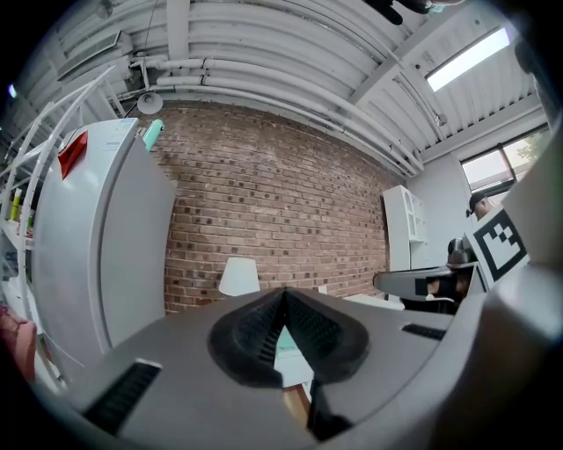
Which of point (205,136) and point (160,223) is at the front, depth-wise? point (160,223)
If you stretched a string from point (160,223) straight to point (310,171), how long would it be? approx. 114.8 centimetres
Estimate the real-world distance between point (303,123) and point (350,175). approx. 77.5 centimetres
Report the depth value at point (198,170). approx. 79.9 centimetres
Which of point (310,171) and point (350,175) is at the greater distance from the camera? point (350,175)
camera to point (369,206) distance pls approx. 133.8 centimetres
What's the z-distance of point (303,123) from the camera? approx. 122.7 centimetres
